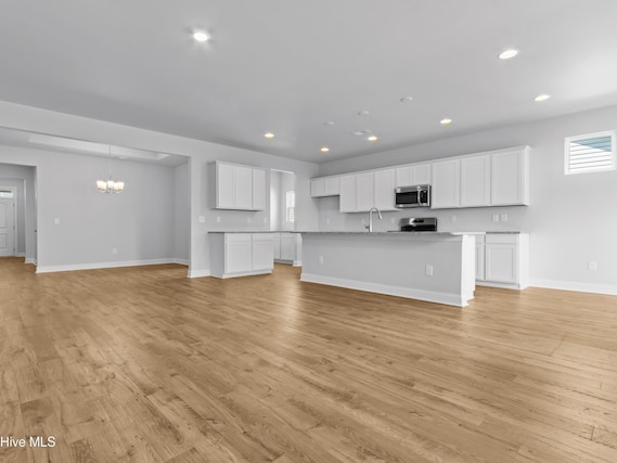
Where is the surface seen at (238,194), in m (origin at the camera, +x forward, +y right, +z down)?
(6.85, -1.49, -0.78)

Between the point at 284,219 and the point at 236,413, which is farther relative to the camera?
the point at 284,219

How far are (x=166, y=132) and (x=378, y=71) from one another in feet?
13.7

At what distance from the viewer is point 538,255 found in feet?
17.9

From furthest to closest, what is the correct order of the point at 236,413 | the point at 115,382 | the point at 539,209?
the point at 539,209 → the point at 115,382 → the point at 236,413

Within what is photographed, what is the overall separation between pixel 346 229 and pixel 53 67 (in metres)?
6.35

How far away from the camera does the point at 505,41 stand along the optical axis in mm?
3084

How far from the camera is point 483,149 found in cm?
599

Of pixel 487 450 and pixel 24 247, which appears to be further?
pixel 24 247

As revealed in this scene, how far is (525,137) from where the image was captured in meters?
5.53

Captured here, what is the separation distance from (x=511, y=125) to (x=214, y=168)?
18.0 ft

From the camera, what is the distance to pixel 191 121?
17.6ft

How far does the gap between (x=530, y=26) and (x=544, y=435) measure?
3139 mm

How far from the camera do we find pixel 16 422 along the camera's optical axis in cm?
156

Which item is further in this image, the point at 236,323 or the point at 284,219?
the point at 284,219

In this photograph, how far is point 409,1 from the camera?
8.33ft

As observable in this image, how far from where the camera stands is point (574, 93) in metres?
4.31

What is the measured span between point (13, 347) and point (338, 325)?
2.70m

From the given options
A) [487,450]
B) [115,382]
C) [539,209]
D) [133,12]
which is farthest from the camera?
[539,209]

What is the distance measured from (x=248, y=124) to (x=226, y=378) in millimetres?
4444

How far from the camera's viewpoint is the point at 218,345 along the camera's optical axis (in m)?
2.63

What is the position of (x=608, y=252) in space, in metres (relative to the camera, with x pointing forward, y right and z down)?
(4.86, 4.39, 0.30)

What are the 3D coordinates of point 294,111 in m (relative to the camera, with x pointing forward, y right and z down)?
(4.94, -0.22, -1.82)
